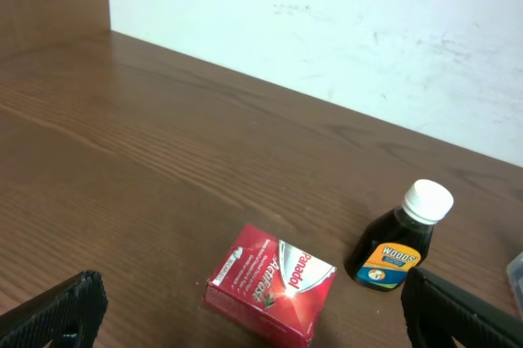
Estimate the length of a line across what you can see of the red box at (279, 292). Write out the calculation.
Actual size ≈ 8.1 cm
Edges: (222, 263), (319, 312)
Apparent size = √((319 − 222)² + (312 − 263)²) = 109 px
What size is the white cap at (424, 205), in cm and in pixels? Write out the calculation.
Actual size ≈ 3.3 cm
Edges: (415, 220), (439, 184)
Apparent size = √((439 − 415)² + (220 − 184)²) = 43 px
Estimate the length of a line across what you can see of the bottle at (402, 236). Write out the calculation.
Actual size ≈ 4.7 cm
Edges: (381, 216), (424, 258)
Apparent size = √((424 − 381)² + (258 − 216)²) = 60 px
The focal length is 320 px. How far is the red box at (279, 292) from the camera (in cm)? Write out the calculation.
Depth = focal length × actual size ÷ apparent size = 320 × 8.1 ÷ 109 = 23.8 cm
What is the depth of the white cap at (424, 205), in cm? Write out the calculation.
Depth = focal length × actual size ÷ apparent size = 320 × 3.3 ÷ 43 = 24.6 cm
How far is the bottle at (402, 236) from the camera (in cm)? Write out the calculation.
Depth = focal length × actual size ÷ apparent size = 320 × 4.7 ÷ 60 = 25.1 cm
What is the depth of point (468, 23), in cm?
46.5
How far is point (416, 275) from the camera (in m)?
0.081
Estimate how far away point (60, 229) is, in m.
0.280
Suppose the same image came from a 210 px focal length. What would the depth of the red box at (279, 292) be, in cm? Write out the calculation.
Depth = focal length × actual size ÷ apparent size = 210 × 8.1 ÷ 109 = 15.6 cm
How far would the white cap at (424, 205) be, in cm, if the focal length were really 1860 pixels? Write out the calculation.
Depth = focal length × actual size ÷ apparent size = 1860 × 3.3 ÷ 43 = 142.7 cm
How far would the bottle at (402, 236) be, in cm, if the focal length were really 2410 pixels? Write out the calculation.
Depth = focal length × actual size ÷ apparent size = 2410 × 4.7 ÷ 60 = 188.8 cm
